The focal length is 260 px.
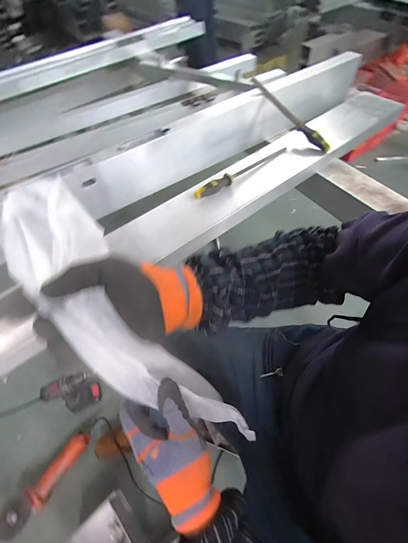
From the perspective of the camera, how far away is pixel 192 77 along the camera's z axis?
1083mm

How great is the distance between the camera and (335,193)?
75.2 cm

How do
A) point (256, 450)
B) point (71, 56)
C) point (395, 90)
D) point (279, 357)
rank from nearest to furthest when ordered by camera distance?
point (256, 450)
point (279, 357)
point (71, 56)
point (395, 90)

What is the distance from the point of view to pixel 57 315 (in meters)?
0.236

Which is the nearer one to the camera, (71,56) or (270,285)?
(270,285)

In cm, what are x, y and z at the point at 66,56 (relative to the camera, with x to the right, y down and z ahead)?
(-74.0, -115.3, 137.8)

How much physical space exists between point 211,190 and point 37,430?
3.418 feet

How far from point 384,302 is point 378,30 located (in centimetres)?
257.8

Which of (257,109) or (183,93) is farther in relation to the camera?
(183,93)

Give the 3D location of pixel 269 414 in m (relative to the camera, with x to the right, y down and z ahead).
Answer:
(0.115, 0.253, 0.453)

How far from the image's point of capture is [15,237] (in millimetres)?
244

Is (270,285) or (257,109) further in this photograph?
(257,109)

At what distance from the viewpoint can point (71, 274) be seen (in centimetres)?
22.7

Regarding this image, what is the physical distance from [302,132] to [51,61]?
4.728ft

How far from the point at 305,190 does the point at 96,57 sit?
143.8cm

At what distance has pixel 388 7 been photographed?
1.647 meters

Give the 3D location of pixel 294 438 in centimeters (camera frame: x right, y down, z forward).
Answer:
(13.9, 25.7, 39.5)

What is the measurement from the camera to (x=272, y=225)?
4.808 ft

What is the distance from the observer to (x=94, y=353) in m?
0.254

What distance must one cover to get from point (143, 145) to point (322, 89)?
74.0 cm

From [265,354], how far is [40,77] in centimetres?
177.1

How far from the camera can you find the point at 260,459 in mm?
420

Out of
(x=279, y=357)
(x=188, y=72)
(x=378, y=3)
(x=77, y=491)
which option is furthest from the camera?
(x=378, y=3)
